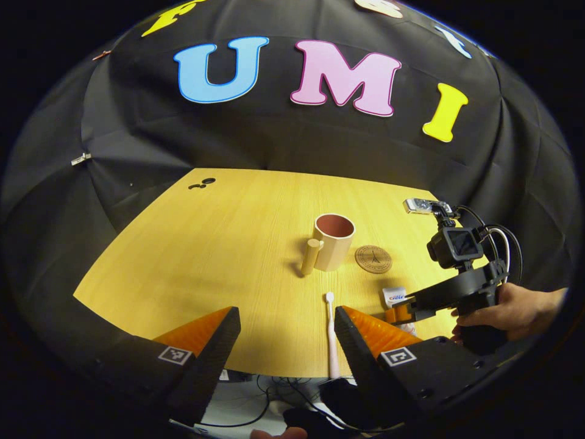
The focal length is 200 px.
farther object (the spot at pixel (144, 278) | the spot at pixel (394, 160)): the spot at pixel (394, 160)
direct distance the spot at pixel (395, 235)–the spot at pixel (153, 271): 599 millimeters
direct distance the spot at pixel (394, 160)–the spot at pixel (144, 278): 874 millimeters
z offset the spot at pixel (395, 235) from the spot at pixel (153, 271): 173 millimeters
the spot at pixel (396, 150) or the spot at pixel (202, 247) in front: the spot at pixel (202, 247)
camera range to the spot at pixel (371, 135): 595 millimeters
